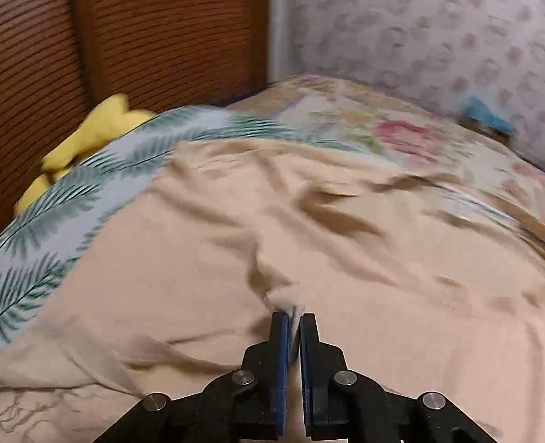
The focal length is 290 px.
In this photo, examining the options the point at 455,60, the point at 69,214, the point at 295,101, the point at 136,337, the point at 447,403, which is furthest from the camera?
the point at 455,60

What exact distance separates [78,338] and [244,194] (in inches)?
5.35

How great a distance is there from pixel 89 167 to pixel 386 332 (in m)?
0.280

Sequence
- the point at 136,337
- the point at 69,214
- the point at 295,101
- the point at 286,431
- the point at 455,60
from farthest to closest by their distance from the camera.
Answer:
the point at 455,60, the point at 295,101, the point at 69,214, the point at 136,337, the point at 286,431

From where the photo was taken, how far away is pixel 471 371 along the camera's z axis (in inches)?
3.81

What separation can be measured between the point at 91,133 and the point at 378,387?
0.568m

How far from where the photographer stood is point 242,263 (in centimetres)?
15.4

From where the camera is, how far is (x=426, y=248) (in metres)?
0.152

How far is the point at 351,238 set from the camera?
15.9 centimetres

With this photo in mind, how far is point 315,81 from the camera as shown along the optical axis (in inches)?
46.29

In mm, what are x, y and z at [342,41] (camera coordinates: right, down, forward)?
(445, -1243, 1627)

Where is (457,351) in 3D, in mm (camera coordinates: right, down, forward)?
(89, 61, 106)

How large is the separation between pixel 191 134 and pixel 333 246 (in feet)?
0.612

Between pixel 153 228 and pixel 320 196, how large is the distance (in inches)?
4.39

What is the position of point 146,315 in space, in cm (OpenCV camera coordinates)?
(-6.4, 4.5, 12.8)

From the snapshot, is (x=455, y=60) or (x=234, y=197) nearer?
(x=234, y=197)

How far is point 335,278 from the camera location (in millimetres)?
140

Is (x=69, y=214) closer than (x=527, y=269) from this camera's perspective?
No

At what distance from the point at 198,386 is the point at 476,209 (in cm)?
21.6

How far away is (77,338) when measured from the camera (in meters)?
0.112

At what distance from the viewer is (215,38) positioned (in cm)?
87.4

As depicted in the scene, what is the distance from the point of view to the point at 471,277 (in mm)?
136

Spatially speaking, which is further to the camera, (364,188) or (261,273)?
(364,188)
